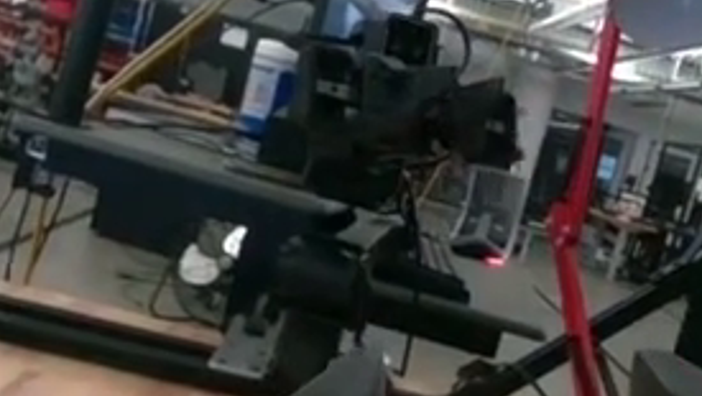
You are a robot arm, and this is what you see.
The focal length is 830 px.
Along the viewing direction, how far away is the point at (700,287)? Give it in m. Looks like 0.659 m.
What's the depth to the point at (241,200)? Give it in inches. 29.5 in or so.
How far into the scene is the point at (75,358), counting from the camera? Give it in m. Close to 0.548 m.
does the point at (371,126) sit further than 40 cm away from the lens yep
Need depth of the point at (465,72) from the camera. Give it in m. It's roughly 0.615 m from the lens.
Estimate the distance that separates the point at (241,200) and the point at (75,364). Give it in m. About 0.245 m apart.
